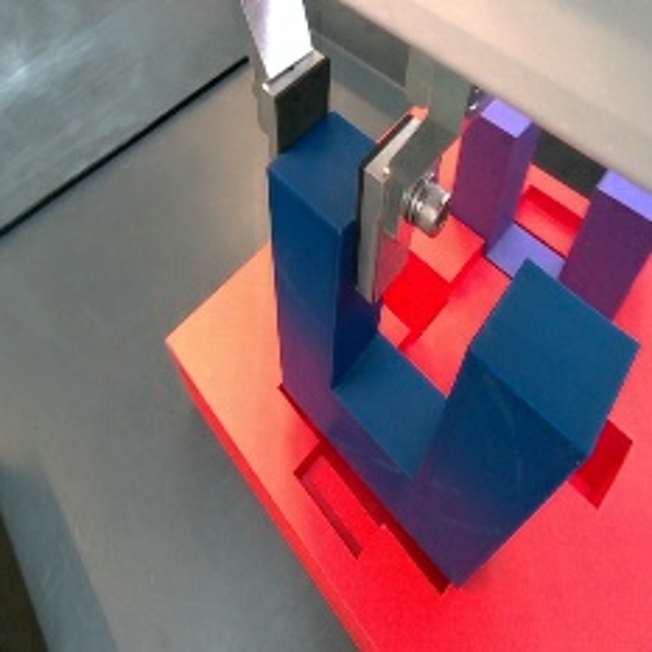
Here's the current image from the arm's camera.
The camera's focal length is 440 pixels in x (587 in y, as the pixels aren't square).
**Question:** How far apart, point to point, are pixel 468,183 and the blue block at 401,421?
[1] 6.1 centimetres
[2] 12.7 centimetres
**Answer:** 2

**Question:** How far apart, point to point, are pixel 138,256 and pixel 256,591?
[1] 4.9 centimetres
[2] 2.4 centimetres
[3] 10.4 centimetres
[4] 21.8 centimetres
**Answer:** 4

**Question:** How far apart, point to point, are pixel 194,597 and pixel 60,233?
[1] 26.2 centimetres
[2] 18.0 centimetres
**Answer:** 1

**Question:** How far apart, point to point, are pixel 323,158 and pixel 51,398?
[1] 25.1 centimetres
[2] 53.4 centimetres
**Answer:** 1

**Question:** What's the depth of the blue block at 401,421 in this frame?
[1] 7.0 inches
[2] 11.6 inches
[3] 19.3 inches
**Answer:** 1

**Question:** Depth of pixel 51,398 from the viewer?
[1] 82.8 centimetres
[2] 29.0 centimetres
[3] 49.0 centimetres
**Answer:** 2

